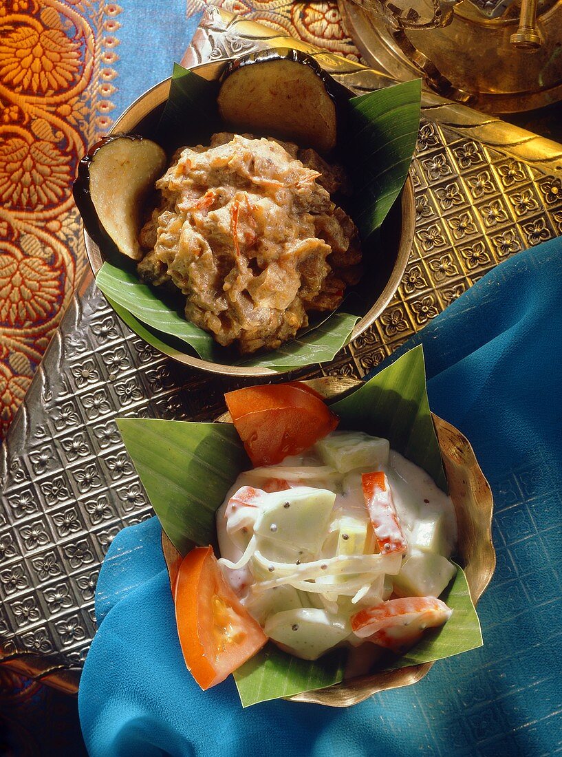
Which is the more faraway one, the brass bowl at pixel (395, 247) or the surface at (393, 34)?
I think the surface at (393, 34).
Depth estimate for the cucumber chunk at pixel (353, 451), please.
Roughly 53.4 cm from the viewpoint.
Depth to the tomato wedge at pixel (212, 621), please.
51.5 cm.
Estimate the camera's range to the eggplant slice at pixel (117, 189).
Depth: 54.6 cm.
The surface at (324, 307) — depth?
Roughly 55.7 cm.
Report the depth value at the surface at (225, 115).
57.1 cm from the camera.
